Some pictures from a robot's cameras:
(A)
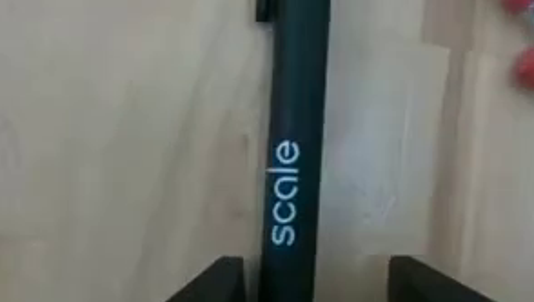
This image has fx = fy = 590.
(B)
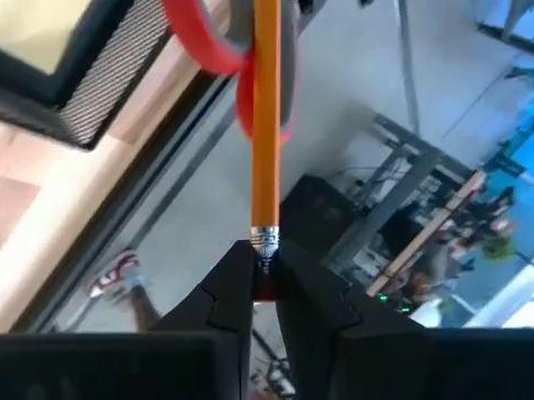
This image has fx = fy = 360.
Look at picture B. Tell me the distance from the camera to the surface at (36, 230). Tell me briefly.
Roughly 256 millimeters.
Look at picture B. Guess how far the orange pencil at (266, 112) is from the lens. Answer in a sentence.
That's 100 millimeters.
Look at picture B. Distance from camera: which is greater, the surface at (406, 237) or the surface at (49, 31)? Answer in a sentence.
It would be the surface at (406, 237).
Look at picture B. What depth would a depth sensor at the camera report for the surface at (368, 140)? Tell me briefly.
About 2980 millimeters.
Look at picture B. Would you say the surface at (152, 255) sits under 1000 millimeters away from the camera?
No.
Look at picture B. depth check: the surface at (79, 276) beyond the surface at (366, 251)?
No.
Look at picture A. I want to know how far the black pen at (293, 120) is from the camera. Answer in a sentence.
Its depth is about 99 millimeters.
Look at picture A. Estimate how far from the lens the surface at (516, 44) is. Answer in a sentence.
It's about 108 millimeters away.
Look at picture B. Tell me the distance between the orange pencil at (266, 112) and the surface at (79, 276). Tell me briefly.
Estimated: 274 millimeters.
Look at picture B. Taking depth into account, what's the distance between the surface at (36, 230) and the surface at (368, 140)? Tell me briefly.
Just about 2937 millimeters.
